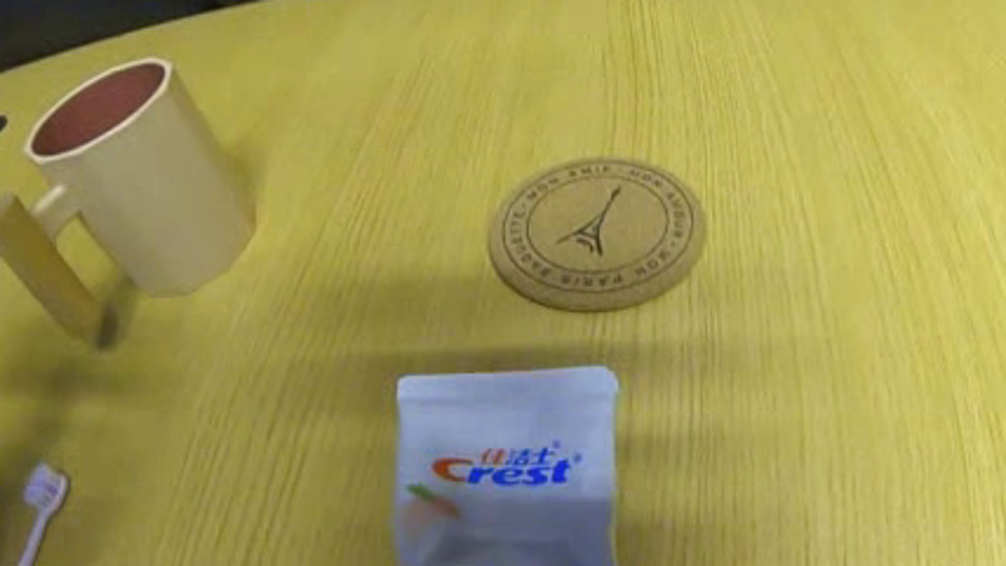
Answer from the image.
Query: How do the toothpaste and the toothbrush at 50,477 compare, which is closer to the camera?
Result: The toothpaste
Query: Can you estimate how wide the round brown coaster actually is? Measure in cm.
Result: 9 centimetres
